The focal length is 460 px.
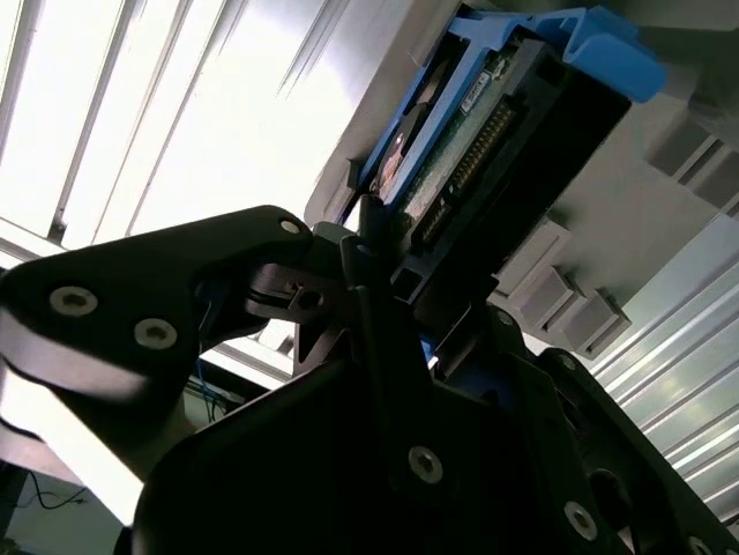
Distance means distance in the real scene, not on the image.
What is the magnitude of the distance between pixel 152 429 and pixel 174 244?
0.037m

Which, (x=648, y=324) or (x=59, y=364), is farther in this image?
(x=648, y=324)

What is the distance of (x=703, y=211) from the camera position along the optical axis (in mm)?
257

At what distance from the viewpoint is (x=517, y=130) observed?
0.101m

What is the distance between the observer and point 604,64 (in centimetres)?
8.9

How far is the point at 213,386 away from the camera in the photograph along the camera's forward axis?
1.180 m

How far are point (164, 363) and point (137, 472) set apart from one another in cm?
1.5

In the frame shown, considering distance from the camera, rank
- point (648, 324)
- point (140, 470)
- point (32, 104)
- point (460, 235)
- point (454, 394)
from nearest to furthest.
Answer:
point (140, 470), point (454, 394), point (460, 235), point (32, 104), point (648, 324)

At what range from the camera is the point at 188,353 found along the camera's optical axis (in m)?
0.070

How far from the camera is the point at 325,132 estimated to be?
242mm

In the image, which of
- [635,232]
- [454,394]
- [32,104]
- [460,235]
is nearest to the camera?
[454,394]

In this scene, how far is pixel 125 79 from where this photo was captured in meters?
0.229

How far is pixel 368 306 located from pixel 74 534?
2199 millimetres

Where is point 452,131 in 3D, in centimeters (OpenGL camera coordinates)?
(2.3, 4.0, -12.7)

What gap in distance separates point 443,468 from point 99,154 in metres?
0.260

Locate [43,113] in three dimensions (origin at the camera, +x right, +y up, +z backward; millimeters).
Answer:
(-172, 85, -238)

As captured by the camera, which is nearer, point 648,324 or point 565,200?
point 565,200

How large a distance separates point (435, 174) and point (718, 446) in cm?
40.4

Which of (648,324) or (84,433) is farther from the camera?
(648,324)

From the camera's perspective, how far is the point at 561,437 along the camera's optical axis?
0.085 m

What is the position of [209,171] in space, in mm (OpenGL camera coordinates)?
(-89, 58, -254)

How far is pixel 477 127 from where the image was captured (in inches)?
4.26

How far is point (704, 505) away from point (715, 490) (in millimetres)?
420
